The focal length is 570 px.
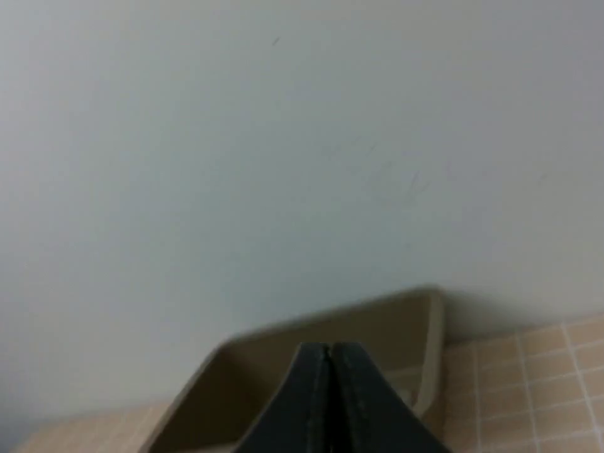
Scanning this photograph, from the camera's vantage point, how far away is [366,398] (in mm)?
90

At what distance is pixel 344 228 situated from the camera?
2.073 feet

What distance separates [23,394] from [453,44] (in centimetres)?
85.9

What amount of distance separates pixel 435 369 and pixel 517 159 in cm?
22.0

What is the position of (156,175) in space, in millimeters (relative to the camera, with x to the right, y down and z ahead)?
(-170, -60, 670)

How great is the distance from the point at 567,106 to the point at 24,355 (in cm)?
83.5

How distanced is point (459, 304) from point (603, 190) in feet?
0.62

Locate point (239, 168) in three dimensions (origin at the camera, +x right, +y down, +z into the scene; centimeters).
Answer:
(-6.9, -6.4, 63.5)

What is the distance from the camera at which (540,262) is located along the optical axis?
0.58m

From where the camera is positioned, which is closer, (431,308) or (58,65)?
(431,308)

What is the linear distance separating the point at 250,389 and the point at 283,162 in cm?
28.4

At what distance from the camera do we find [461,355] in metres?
0.63

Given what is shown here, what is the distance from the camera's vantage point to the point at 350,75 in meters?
0.55

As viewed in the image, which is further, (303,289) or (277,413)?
(303,289)

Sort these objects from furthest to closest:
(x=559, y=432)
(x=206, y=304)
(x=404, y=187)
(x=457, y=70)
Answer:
(x=206, y=304)
(x=404, y=187)
(x=457, y=70)
(x=559, y=432)

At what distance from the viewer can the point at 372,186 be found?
59.9 cm

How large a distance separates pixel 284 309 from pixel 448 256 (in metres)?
0.22

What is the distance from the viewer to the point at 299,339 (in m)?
0.67

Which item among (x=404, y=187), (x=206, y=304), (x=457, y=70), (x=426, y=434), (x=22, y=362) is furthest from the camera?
(x=22, y=362)

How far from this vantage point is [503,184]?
0.56 metres

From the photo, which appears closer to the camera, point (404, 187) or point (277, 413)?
point (277, 413)

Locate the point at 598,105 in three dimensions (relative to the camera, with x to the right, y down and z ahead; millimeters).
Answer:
(262, -107, 504)

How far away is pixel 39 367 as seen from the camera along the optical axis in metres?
0.91
